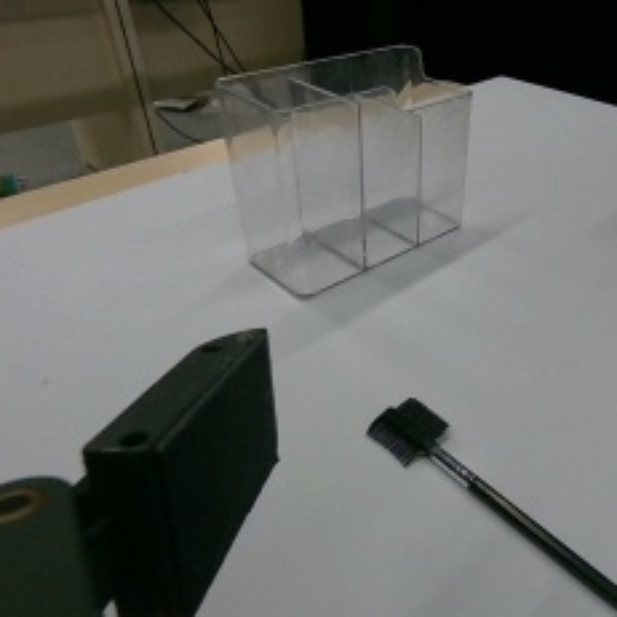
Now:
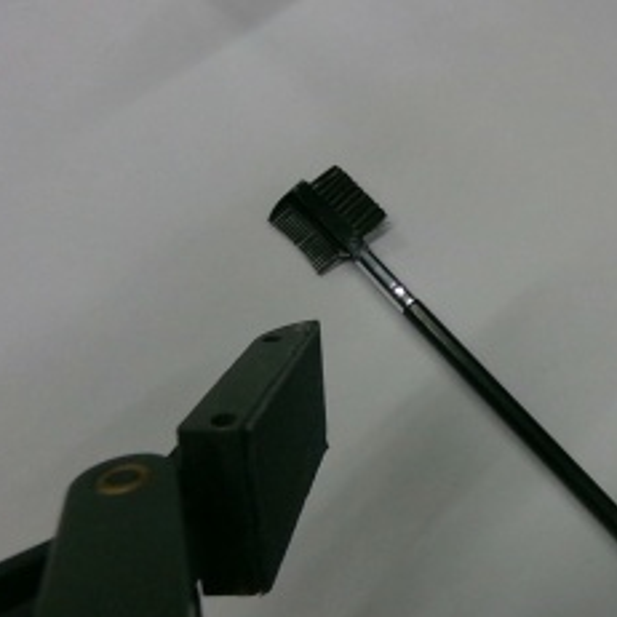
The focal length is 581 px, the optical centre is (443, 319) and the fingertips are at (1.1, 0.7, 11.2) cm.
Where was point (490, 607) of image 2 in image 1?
out of view
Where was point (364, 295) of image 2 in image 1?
[438, 478]
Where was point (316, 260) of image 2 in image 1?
[402, 458]
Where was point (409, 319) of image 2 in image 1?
[474, 491]
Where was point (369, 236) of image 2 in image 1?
[440, 439]
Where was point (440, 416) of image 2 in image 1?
[503, 559]
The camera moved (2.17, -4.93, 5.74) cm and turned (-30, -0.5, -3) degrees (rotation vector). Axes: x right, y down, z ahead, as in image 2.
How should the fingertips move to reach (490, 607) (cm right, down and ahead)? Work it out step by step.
Match in image 1: out of view, so can't triangulate
Depth by eye ≈ 12.8 cm
Right of the camera = (x − centre x) × depth ÷ focal length = (490 − 443) × 12.8 ÷ 581 = 1.0 cm
Down from the camera = (y − centre y) × depth ÷ focal length = (607 − 319) × 12.8 ÷ 581 = 6.3 cm
From the fingertips = (right, down, depth) − fingertips = (1.0, 6.3, 12.8) − (1.1, 0.7, 11.2) = (-0.1, 5.6, 1.6) cm
If I closed now, would that point be between the fingertips? no
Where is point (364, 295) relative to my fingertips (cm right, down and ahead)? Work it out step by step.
Match in image 1: (438, 478)
Lens distortion: small
Without the rotation = (438, 478) rotated by (30, 0.5, 3) degrees = (443, 166)
Shift in y = 166 − 295 = -129 px
Pixels from centre = 166 − 319 = -153 px
Depth = (focal length × move down − pixels from centre × move ahead) ÷ shift = (581 × (-4.93) − (-153) × 5.74) ÷ (-129) = (-2864.33 − (-878.22)) ÷ (-129) = -1986.11 ÷ (-129) = 15.4 cm
Right of the camera = (x − centre x) × depth ÷ focal length = (364 − 443) × 15.4 ÷ 581 = -2.1 cm
Down from the camera = (y − centre y) × depth ÷ focal length = (295 − 319) × 15.4 ÷ 581 = -0.6 cm
From the fingertips = (right, down, depth) − fingertips = (-2.1, -0.6, 15.4) − (1.1, 0.7, 11.2) = (-3.2, -1.3, 4.2) cm
If I closed now, would that point be between the fingertips? no
